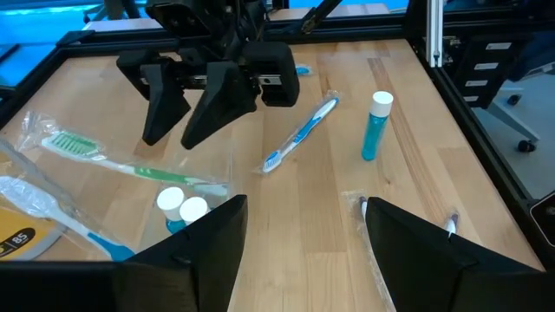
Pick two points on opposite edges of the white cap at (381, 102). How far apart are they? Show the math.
Physical size ≈ 2.8 cm
Endpoints: (379, 116), (384, 91)
Size in pixels = sqrt((384 - 379)^2 + (116 - 91)^2) = 25 px
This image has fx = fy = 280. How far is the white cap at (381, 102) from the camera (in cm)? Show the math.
Depth = focal length * physical size / size in pixels = 280 * 2.8 / 25 = 31.4 cm
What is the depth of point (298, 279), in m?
0.277
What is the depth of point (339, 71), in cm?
50.5
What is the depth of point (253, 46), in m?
0.241
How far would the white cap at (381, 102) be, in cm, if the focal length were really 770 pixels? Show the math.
Depth = focal length * physical size / size in pixels = 770 * 2.8 / 25 = 86.2 cm
